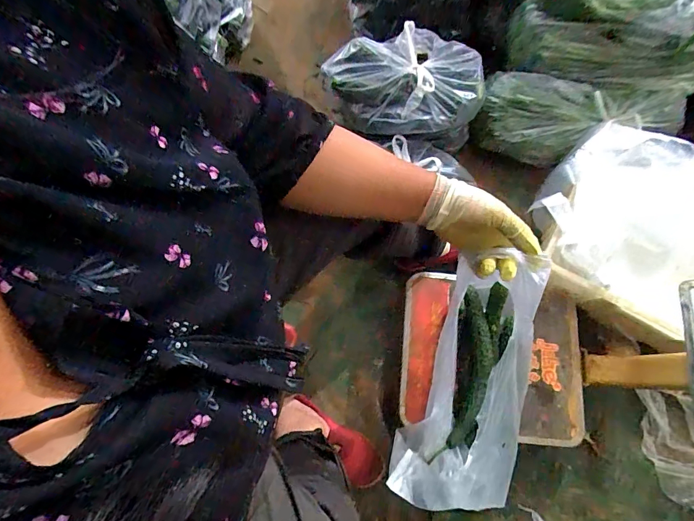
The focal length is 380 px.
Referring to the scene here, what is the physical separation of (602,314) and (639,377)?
163mm

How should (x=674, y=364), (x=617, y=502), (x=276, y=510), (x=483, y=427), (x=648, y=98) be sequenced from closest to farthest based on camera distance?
(x=276, y=510) → (x=483, y=427) → (x=674, y=364) → (x=617, y=502) → (x=648, y=98)

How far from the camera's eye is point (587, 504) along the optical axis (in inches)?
28.50

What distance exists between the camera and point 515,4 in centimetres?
89.1

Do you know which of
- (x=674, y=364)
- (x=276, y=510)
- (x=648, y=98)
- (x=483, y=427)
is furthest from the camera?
(x=648, y=98)

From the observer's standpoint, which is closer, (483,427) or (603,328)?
(483,427)

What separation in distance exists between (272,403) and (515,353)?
0.391 metres

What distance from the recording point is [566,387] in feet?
2.283

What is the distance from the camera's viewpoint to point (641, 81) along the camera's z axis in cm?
84.4

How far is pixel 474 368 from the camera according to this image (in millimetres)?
670

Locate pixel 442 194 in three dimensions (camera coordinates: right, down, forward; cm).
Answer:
(10.1, -6.9, 40.5)

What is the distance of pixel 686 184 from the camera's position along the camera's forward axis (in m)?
0.772

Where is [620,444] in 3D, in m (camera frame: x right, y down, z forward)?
(0.549, 0.370, 0.748)

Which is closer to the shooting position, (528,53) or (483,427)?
(483,427)

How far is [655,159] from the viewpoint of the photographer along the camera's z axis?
0.768 meters

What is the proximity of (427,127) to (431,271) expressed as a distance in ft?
0.982

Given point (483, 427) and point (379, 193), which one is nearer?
point (379, 193)

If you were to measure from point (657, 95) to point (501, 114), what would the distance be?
348 millimetres

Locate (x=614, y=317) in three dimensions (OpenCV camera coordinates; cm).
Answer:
(56.3, 12.0, 79.0)

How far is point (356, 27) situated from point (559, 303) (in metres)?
0.938

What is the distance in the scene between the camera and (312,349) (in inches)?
31.19

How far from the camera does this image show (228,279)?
0.224 metres

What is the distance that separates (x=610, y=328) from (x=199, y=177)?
2.958 feet
